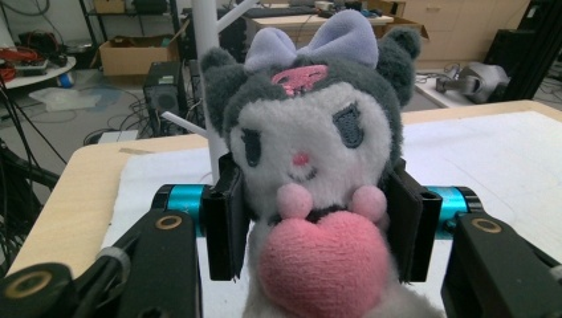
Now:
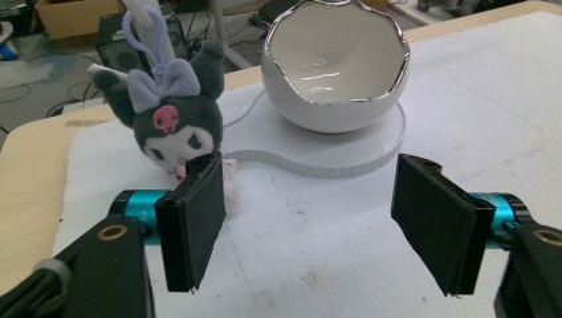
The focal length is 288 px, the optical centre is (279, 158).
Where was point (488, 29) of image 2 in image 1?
[483, 120]
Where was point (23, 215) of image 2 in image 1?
[78, 216]
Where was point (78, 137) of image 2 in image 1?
[131, 161]
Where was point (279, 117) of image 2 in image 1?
hidden
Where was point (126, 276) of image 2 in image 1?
on the gripper
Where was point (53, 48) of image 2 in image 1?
[104, 82]
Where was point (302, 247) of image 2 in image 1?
hidden
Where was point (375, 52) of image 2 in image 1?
hidden
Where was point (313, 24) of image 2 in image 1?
hidden
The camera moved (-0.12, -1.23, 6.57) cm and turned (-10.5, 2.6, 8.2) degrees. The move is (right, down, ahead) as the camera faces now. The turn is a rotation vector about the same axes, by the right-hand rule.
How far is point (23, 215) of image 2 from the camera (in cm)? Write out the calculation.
In image 1: (78, 216)
Lens distortion: small
Corrected for the turn = (78, 216) rotated by (10.5, -2.6, -8.2) degrees = (71, 193)
Parallax in x = 71 − 23 = 48 px
Pixels from centre = 71 − 279 = -208 px
Depth = (focal length × move right − pixels from centre × move ahead) / parallax = (288 × (-0.12) − (-208) × 6.57) / 48 = (-34.56 − (-1366.56)) / 48 = 1332 / 48 = 27.8 cm
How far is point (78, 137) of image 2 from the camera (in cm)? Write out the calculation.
In image 1: (131, 161)
Lens distortion: small
Corrected for the turn = (131, 161) rotated by (10.5, -2.6, -8.2) degrees = (111, 130)
Parallax in x = 111 − 78 = 33 px
Pixels from centre = 111 − 279 = -168 px
Depth = (focal length × move right − pixels from centre × move ahead) / parallax = (288 × (-0.12) − (-168) × 6.57) / 33 = (-34.56 − (-1103.76)) / 33 = 1069.2 / 33 = 32.4 cm
